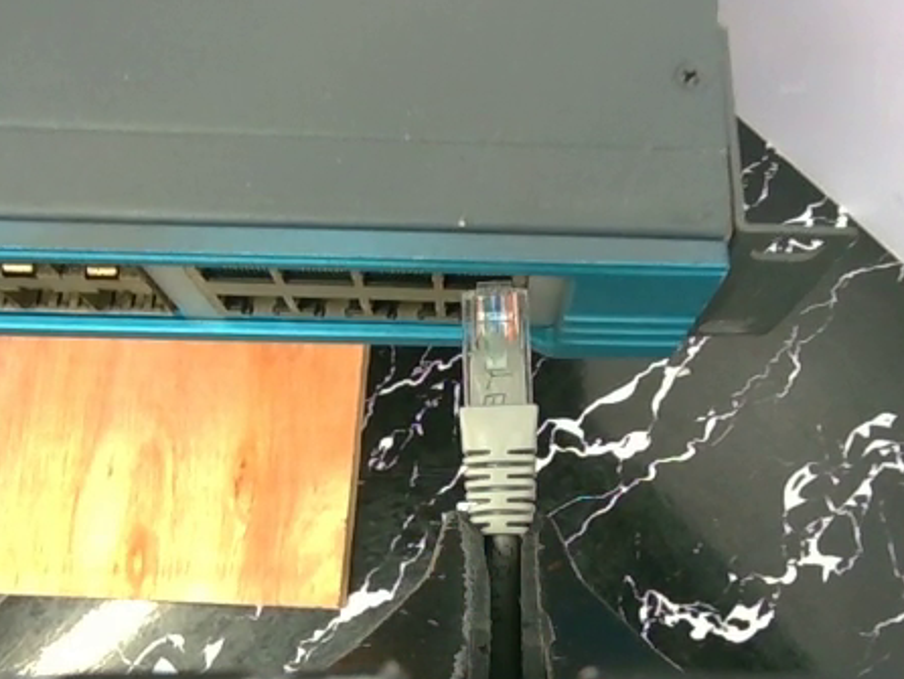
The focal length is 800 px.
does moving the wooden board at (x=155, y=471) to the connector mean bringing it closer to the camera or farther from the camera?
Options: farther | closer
closer
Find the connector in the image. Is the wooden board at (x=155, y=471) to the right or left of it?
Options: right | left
left
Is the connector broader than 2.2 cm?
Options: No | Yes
No
